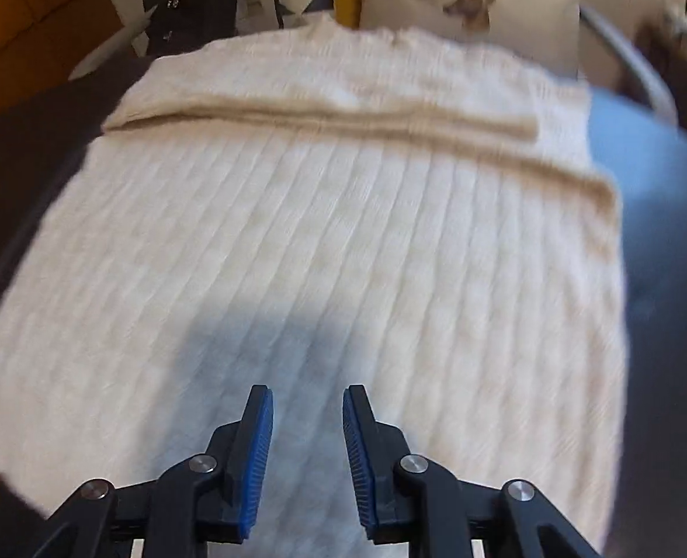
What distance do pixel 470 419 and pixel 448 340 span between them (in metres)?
0.04

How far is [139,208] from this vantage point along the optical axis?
21.1cm

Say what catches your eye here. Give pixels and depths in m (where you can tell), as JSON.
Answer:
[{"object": "cream cable-knit sweater", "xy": [315, 253]}, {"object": "black handbag", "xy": [198, 14], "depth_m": 0.559}]

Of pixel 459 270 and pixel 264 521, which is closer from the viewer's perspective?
pixel 264 521

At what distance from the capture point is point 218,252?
0.19 m

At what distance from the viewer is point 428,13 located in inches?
21.60

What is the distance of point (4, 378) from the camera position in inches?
5.90

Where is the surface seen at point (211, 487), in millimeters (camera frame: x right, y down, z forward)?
(-28, 45, 65)

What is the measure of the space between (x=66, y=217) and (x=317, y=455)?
0.25 m

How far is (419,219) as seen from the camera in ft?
0.64

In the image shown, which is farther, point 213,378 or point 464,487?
point 213,378

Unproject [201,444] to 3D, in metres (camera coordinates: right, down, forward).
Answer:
(-0.061, 0.072, 0.136)

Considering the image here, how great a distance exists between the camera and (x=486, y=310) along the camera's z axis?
16.4cm

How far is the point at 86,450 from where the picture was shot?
132mm

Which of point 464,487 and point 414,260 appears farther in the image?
point 414,260

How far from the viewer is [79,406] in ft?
0.47

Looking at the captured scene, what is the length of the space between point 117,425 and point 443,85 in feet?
1.05

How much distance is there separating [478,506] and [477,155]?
0.21m
